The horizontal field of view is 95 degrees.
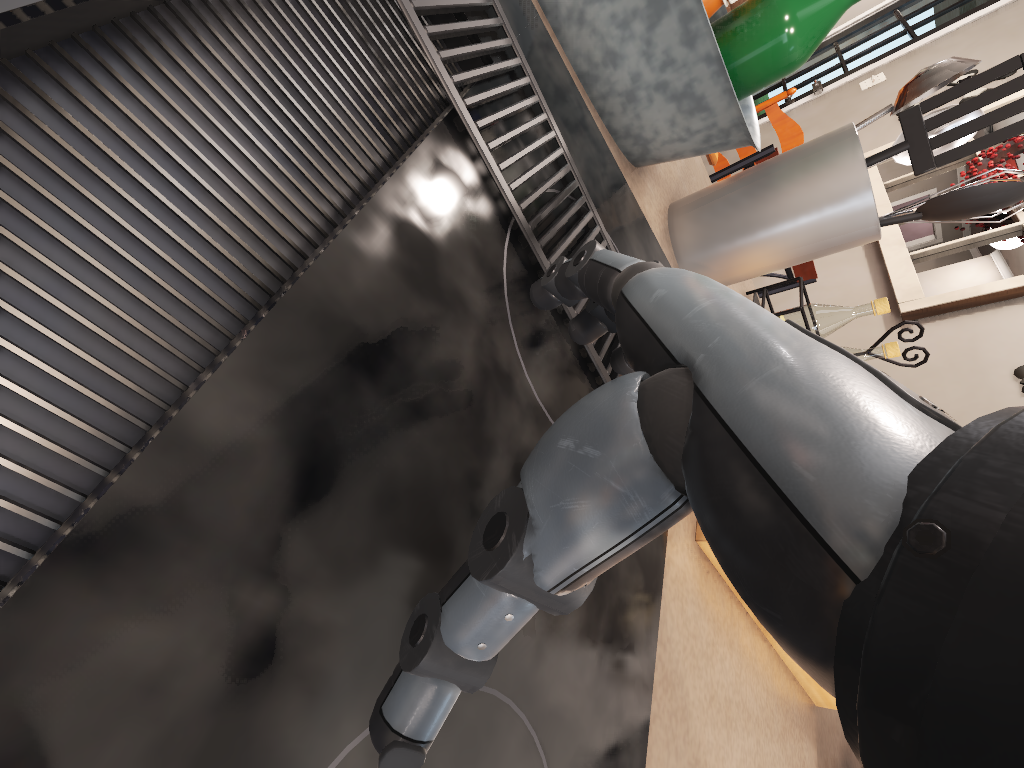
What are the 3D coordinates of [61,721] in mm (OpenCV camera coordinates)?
(-100, 75, 104)

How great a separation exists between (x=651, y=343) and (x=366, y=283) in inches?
5.16

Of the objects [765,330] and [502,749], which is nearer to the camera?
[765,330]

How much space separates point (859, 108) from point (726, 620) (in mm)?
3332

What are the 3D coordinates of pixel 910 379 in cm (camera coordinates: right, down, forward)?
(129.2, -1.5, 151.6)

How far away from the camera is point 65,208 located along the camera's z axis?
13.7 cm

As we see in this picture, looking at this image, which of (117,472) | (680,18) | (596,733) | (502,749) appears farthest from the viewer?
(680,18)

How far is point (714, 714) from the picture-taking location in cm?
38.5

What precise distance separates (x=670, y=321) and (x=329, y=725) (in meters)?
0.158

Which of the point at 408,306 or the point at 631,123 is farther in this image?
the point at 631,123

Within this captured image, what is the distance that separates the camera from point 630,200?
448 millimetres

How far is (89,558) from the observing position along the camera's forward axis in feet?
0.368

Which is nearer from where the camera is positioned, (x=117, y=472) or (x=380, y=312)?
(x=117, y=472)

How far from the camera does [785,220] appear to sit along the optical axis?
18.83 inches

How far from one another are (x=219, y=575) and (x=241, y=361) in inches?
2.49

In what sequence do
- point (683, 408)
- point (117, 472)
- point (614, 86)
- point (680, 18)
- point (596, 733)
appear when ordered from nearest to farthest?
point (683, 408) < point (117, 472) < point (596, 733) < point (680, 18) < point (614, 86)

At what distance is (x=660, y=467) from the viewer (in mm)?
84

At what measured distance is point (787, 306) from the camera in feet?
6.624

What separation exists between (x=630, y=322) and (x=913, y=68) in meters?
3.734

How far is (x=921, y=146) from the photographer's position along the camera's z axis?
40.8 cm

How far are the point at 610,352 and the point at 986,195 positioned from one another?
36.6 cm

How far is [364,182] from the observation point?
0.225 metres

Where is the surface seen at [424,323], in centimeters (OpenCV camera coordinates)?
(-3.9, -2.7, 21.1)
